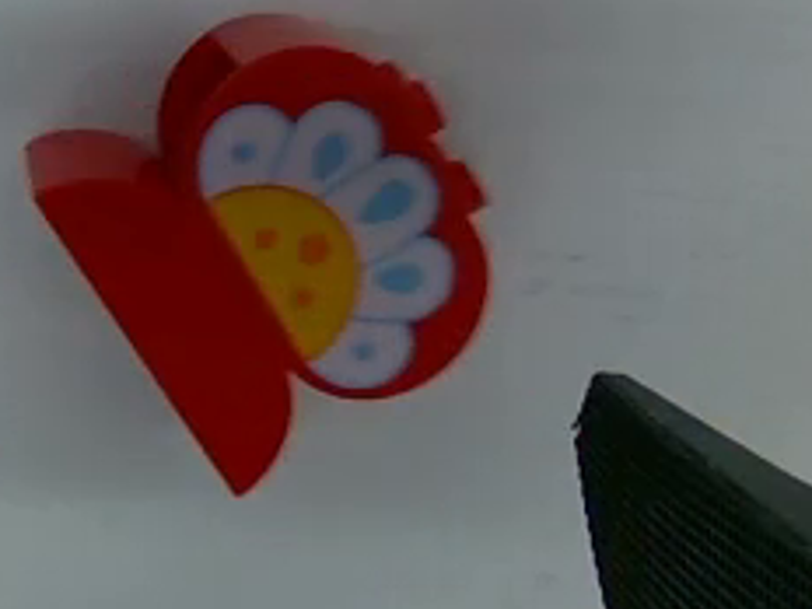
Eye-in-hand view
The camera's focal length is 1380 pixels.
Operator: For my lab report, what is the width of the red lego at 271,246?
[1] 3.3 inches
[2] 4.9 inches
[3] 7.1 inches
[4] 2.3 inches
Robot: 4
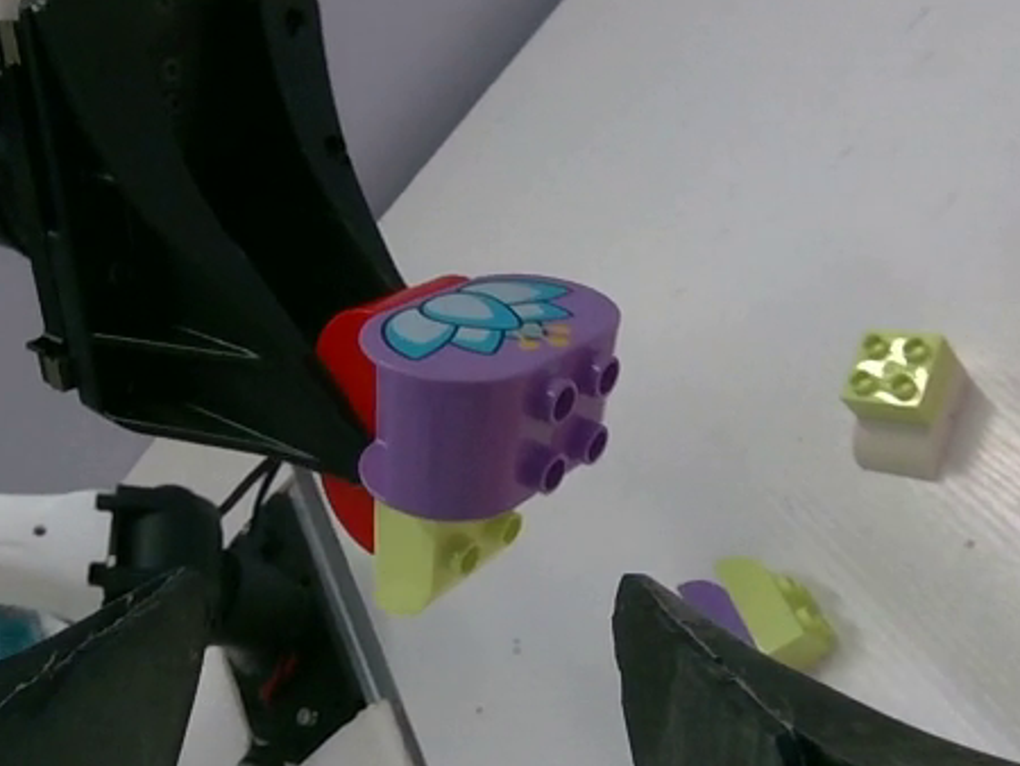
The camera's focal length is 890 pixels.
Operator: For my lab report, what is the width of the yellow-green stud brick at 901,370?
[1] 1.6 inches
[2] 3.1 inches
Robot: 1
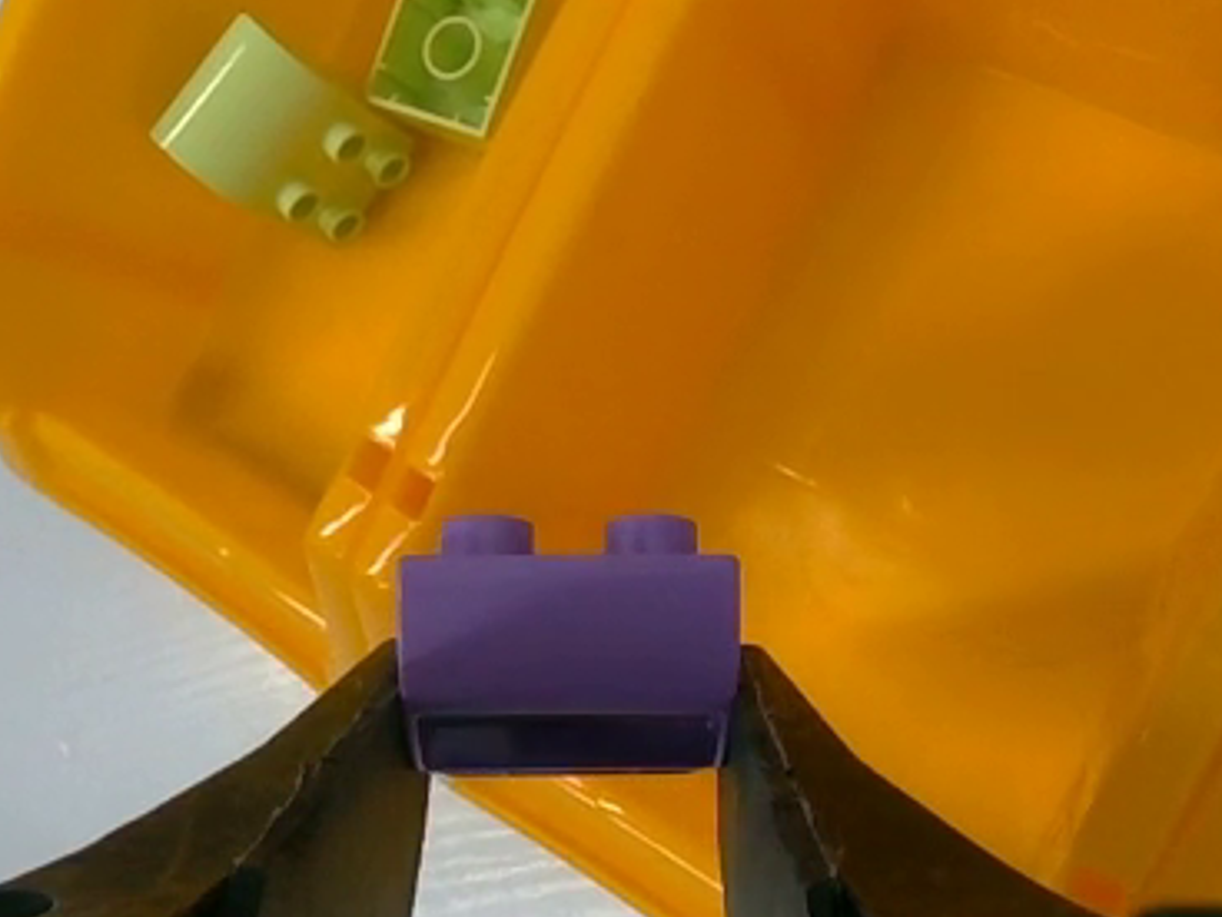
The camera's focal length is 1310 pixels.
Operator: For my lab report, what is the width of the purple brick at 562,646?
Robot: 0.9 inches
